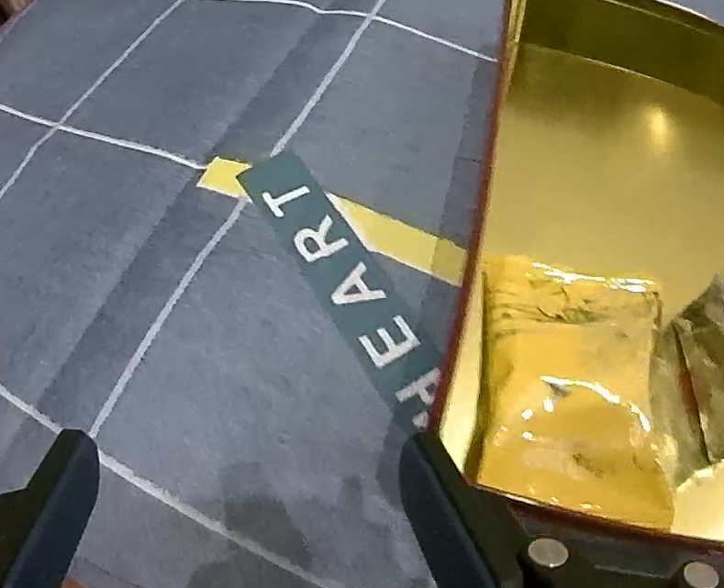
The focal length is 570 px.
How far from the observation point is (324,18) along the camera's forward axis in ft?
0.932

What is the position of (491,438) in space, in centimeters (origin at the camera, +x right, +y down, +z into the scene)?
(4.0, 4.3, 16.5)

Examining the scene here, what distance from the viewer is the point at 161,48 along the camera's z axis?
0.280 meters

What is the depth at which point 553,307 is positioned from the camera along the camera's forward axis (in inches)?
7.66

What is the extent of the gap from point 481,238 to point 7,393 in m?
0.183

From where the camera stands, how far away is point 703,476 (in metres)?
0.174

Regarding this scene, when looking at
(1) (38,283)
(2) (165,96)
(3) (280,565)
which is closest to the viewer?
(3) (280,565)

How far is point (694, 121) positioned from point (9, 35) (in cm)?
42.7

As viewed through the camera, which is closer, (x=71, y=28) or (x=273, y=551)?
(x=273, y=551)

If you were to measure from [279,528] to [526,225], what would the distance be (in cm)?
14.6

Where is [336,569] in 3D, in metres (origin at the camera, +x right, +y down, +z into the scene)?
(-0.005, 0.086, 0.163)

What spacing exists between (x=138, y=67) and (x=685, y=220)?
28.7 cm

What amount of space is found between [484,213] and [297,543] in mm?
117

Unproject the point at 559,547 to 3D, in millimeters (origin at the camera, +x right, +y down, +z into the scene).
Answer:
(33, 39, 80)

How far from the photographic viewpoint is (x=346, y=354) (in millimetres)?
197

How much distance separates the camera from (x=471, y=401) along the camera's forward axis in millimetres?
177

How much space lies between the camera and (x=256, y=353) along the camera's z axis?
19.5 cm

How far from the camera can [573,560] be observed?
0.077m

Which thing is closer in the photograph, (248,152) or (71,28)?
(248,152)

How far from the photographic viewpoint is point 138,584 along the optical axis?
0.518ft

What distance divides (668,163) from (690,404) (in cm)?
11.5

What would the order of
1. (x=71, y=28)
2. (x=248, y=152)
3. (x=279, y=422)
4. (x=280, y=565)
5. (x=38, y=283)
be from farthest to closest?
(x=71, y=28) > (x=248, y=152) > (x=38, y=283) > (x=279, y=422) > (x=280, y=565)

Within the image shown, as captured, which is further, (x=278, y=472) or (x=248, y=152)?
(x=248, y=152)
